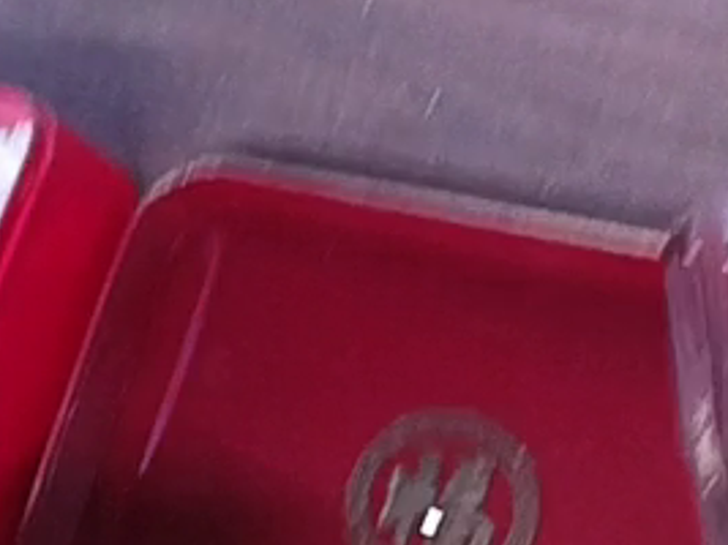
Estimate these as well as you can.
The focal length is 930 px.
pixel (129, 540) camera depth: 28.2 centimetres
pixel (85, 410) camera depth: 28.7 centimetres
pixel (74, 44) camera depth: 35.8 centimetres
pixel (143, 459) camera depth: 29.0 centimetres
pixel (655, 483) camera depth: 23.8 centimetres
